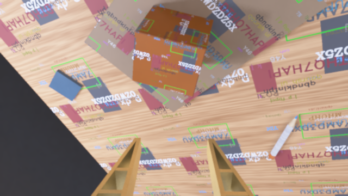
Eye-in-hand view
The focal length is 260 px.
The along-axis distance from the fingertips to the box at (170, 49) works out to 5.6 in.
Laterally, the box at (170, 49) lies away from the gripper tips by 0.2 in to the left.
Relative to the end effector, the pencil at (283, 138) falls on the right.
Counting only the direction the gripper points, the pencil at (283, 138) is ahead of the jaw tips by 9.5 in.
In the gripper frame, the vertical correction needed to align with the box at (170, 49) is 0.6 in up.
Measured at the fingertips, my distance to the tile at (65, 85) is 14.5 in.
